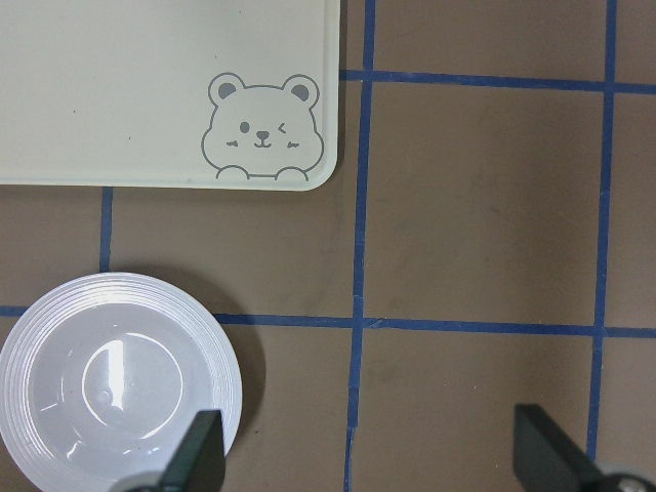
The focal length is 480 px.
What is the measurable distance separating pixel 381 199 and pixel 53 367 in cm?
34.7

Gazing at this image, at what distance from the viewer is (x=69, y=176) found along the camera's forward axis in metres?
0.456

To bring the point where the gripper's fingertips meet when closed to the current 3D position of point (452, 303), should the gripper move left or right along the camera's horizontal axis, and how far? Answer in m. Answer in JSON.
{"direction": "right", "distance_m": 0.108}

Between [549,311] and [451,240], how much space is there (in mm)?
120

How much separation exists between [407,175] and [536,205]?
0.130 m

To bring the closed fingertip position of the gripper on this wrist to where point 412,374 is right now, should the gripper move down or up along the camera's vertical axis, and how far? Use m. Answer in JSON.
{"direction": "down", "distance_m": 0.069}

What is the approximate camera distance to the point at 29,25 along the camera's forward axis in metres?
0.451

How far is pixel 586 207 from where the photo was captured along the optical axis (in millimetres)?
468

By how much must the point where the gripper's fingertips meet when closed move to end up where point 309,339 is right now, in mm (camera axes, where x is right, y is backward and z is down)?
(-32, -306, 34)

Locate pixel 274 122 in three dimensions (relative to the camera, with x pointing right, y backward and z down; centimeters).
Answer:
(-5.4, -45.8, -11.9)

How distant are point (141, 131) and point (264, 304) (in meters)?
0.203

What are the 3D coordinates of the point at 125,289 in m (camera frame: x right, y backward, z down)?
(-0.185, -0.431, 0.039)

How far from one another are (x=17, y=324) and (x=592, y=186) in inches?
21.92

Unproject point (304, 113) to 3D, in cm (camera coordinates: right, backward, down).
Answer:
(-2.4, -45.9, -12.8)

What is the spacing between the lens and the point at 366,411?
469 mm

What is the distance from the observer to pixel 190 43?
0.455 metres

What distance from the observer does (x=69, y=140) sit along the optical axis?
454 mm

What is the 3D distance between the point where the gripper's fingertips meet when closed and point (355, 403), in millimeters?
324

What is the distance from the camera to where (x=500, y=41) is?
0.462 meters

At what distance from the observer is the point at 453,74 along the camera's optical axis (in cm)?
46.2

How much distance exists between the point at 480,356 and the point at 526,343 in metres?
0.047

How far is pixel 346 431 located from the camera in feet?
1.539
